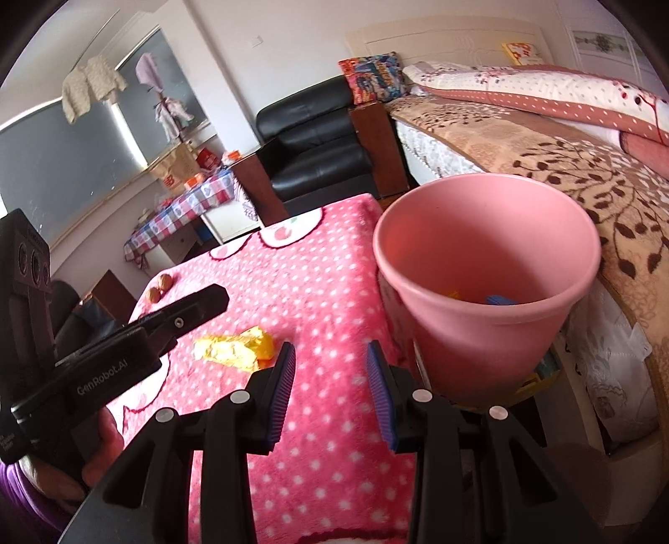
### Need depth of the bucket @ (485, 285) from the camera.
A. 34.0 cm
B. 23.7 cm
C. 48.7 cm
A. 34.0 cm

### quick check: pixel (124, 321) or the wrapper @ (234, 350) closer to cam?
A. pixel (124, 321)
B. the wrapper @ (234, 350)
B. the wrapper @ (234, 350)

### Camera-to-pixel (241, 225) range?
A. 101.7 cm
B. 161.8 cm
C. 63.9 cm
B. 161.8 cm

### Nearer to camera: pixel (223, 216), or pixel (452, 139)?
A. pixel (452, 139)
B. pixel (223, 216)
A. pixel (452, 139)

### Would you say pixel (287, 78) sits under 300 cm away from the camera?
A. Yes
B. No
A. Yes

